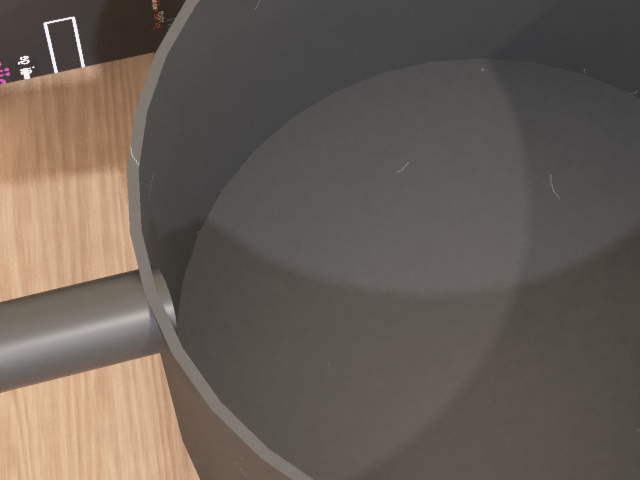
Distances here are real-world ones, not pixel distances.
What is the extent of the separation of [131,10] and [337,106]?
0.234 feet

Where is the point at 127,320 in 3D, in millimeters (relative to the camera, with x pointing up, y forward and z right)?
(-20, 555, -48)

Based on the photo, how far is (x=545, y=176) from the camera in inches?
27.29

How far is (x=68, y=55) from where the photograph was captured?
0.703 meters

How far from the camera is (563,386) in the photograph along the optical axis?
665 mm

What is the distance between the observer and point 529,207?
0.689 m

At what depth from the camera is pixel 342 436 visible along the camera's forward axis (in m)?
0.659

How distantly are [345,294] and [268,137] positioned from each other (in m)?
0.058

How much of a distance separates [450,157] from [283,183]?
2.07 inches

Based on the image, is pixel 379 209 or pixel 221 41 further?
pixel 379 209

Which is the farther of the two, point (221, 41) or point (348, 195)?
point (348, 195)

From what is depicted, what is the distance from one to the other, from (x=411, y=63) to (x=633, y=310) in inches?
4.18

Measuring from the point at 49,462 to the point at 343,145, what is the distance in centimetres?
13.4

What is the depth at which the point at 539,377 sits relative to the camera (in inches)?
26.23

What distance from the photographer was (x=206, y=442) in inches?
23.20

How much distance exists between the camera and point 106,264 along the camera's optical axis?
687 millimetres

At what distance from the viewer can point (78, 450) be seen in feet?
2.173

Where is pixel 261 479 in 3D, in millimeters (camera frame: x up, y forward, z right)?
(-60, 558, -15)

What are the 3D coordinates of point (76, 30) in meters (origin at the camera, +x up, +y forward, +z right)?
(0.065, 0.691, -0.075)
